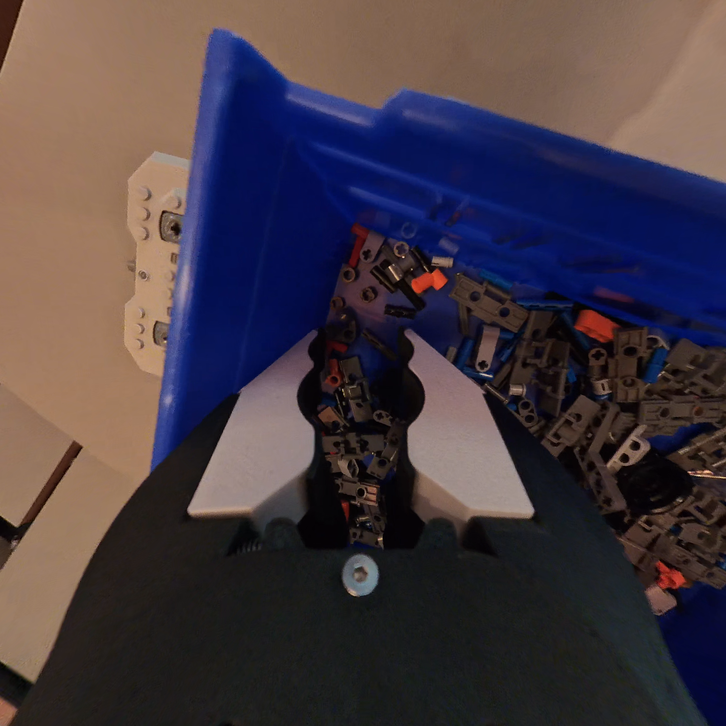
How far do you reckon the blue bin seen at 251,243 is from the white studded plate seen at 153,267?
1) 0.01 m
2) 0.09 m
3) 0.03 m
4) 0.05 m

2) 0.09 m

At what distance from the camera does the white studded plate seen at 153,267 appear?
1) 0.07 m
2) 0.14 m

2) 0.14 m

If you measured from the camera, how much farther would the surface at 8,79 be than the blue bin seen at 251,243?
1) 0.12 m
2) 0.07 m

2) 0.07 m

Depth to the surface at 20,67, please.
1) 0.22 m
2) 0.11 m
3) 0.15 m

3) 0.15 m

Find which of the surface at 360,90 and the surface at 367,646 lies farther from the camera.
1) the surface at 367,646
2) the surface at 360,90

2) the surface at 360,90

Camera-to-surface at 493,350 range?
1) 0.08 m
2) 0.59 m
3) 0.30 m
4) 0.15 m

4) 0.15 m

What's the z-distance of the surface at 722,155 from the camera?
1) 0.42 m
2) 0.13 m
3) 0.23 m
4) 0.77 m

2) 0.13 m

